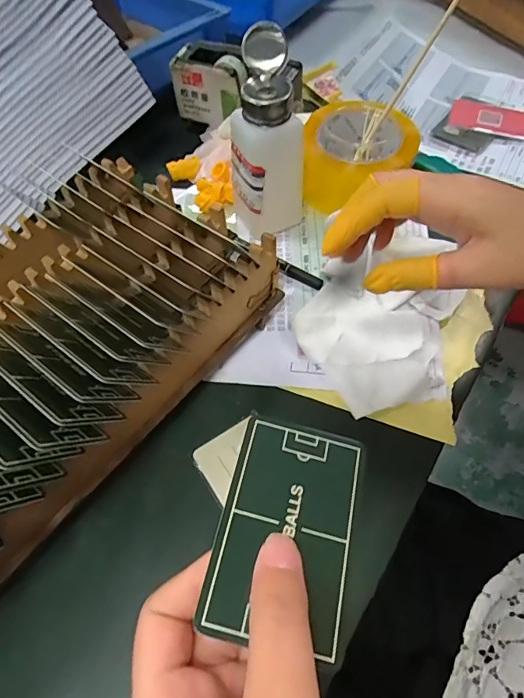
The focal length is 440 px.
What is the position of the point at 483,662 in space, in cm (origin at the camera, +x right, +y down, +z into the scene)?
(16.0, 22.7, 31.6)

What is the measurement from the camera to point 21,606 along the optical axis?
0.26 meters

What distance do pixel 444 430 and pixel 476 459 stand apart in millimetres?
850

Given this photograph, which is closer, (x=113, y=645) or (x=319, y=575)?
(x=319, y=575)

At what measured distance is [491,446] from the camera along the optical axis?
104.8cm

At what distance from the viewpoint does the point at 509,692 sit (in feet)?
0.96

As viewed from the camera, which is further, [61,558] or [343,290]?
[343,290]

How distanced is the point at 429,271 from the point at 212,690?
0.22 meters

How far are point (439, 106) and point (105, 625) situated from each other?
23.69 inches

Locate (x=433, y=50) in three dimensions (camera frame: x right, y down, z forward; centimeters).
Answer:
(21.4, -37.3, 54.7)

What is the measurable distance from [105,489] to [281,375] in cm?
14.9

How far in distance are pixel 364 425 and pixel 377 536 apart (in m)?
0.08

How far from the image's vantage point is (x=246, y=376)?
341mm

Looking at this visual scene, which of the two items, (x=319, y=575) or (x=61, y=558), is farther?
(x=61, y=558)

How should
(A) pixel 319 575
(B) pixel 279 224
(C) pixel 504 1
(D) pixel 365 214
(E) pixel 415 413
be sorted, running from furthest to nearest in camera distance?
1. (C) pixel 504 1
2. (B) pixel 279 224
3. (E) pixel 415 413
4. (D) pixel 365 214
5. (A) pixel 319 575

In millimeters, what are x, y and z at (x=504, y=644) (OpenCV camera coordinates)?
(175, 214, 317)

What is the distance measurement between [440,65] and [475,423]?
81.4cm

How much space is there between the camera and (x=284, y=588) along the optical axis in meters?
0.15

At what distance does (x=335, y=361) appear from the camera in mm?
337

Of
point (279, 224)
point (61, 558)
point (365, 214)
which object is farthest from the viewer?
point (279, 224)

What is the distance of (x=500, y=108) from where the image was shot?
1.629ft

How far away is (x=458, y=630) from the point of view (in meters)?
0.35

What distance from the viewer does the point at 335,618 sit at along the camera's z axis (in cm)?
16.0
